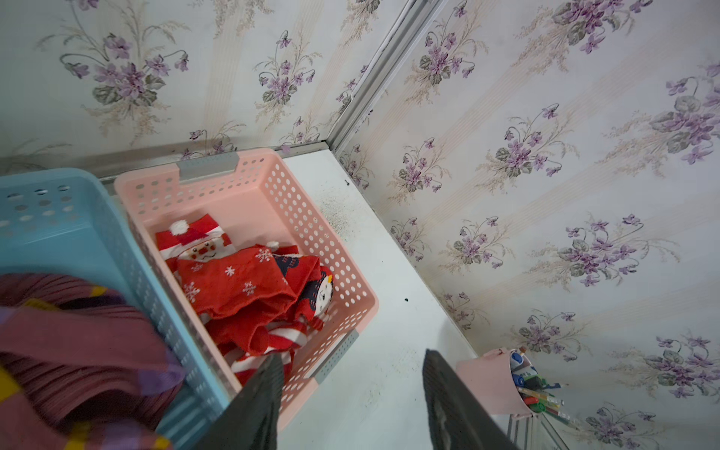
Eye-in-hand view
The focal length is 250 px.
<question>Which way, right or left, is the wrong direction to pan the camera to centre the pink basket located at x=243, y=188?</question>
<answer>right</answer>
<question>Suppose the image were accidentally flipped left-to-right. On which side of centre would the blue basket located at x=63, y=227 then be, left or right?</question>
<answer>right</answer>
